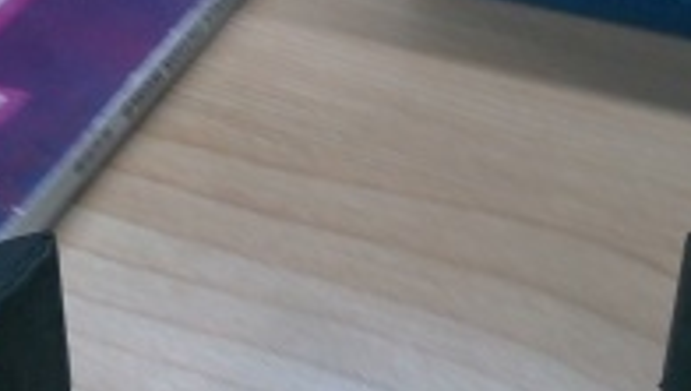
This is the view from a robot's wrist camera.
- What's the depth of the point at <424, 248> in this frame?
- Somewhere near 5.7 inches.
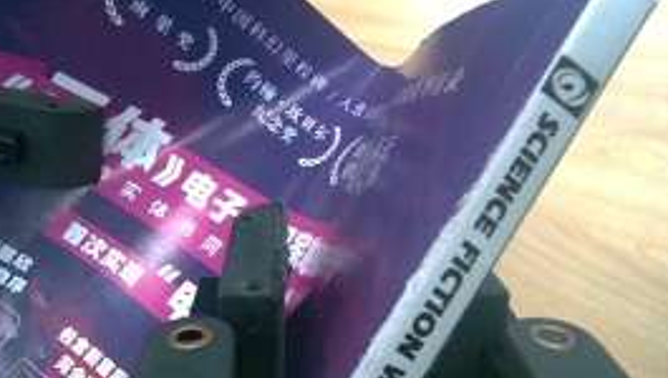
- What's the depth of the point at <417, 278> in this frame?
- Somewhere near 2.5 inches.
